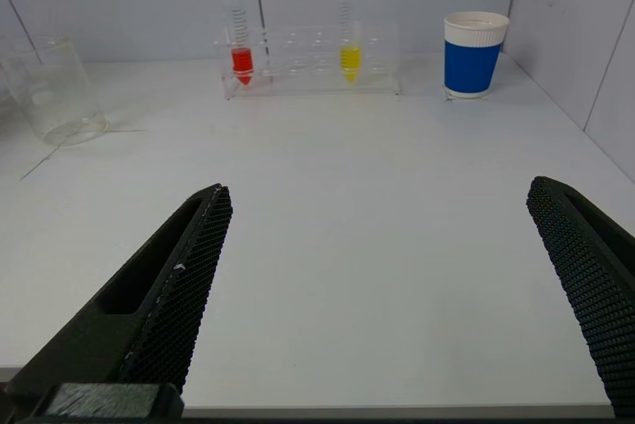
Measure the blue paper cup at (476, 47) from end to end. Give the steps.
Physical size: about 11.1 cm
Opposite edges: (476, 11), (476, 97)
Size in the image = 97 - 11 = 86 px
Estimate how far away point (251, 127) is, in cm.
47.3
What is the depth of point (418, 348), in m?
0.240
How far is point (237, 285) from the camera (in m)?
0.284
